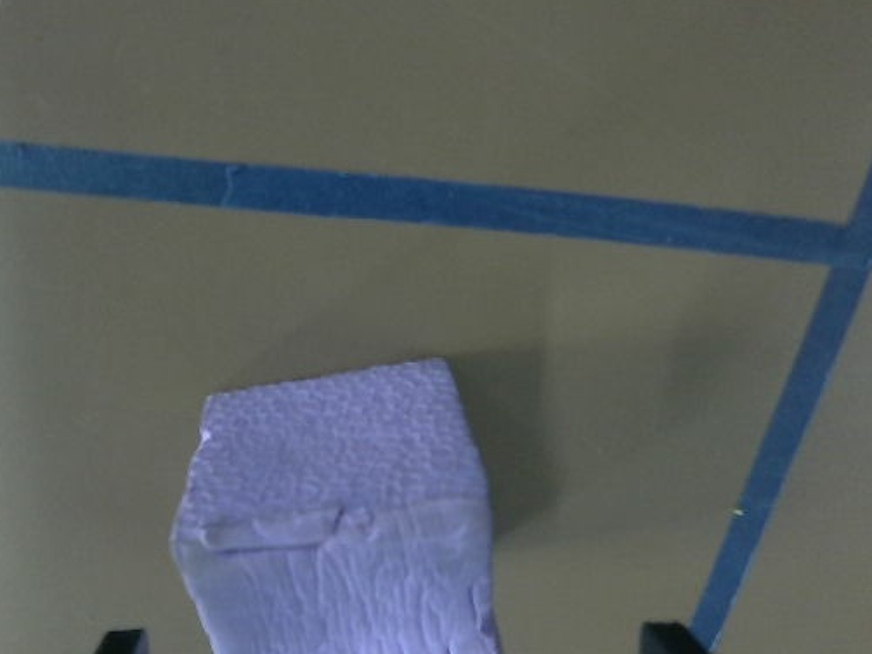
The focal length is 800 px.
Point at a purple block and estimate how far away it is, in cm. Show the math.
Location: (330, 543)
Endpoints: (189, 590), (489, 552)
Size in the image = √((489 − 189)² + (590 − 552)²) = 302 px
Actual size ≈ 5.5 cm
Depth = focal length × actual size ÷ size in the image = 800 × 5.5 ÷ 302 = 14.6 cm
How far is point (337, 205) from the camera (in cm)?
17.6
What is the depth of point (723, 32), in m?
0.162
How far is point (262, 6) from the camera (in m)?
0.159
